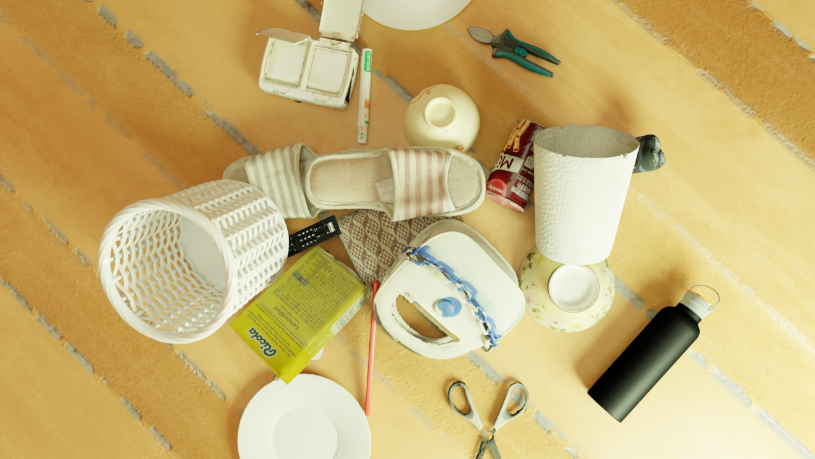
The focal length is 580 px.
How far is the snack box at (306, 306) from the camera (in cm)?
85.8
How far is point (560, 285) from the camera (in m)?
0.82
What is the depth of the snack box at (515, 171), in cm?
85.7
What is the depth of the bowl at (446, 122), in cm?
86.6
